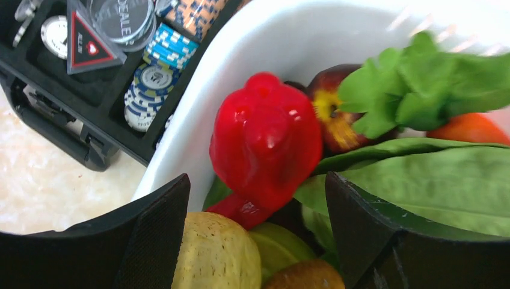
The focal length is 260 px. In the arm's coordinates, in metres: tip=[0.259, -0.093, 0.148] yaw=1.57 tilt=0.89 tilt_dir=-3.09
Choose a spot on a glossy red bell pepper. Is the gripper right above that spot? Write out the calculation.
Glossy red bell pepper: pixel (266, 139)
Where the gripper would land: (259, 178)
Offset right in the image ≈ 0.005 m
Offset up in the image ≈ 0.022 m
Image right, in the arm's axes = (cos(yaw), sin(yaw)) = (cos(1.57), sin(1.57)) = (0.001, 1.000)
Image up, in the arm's axes = (-sin(yaw), cos(yaw)) = (-1.000, 0.001)
Move = offset right × image right + offset up × image up = 0.005 × (0.001, 1.000) + 0.022 × (-1.000, 0.001) = (-0.022, 0.005) m
Target = tip + move = (0.259, -0.093) + (-0.022, 0.005) = (0.237, -0.088) m
Distance to move = √((-0.022)² + 0.005²) = 0.023 m
Lined up (within 0.02 m)? 0.023 ≥ 0.02, so no
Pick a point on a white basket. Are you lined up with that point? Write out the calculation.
White basket: pixel (287, 37)
Where the gripper would land: (259, 178)
Offset right in the image ≈ 0.017 m
Offset up in the image ≈ 0.082 m
Image right, in the arm's axes = (cos(yaw), sin(yaw)) = (cos(1.57), sin(1.57)) = (0.001, 1.000)
Image up, in the arm's axes = (-sin(yaw), cos(yaw)) = (-1.000, 0.001)
Move = offset right × image right + offset up × image up = 0.017 × (0.001, 1.000) + 0.082 × (-1.000, 0.001) = (-0.082, 0.017) m
Target = tip + move = (0.259, -0.093) + (-0.082, 0.017) = (0.177, -0.076) m
Distance to move = √((-0.082)² + 0.017²) = 0.084 m
Lined up (within 0.02 m)? 0.084 ≥ 0.02, so no
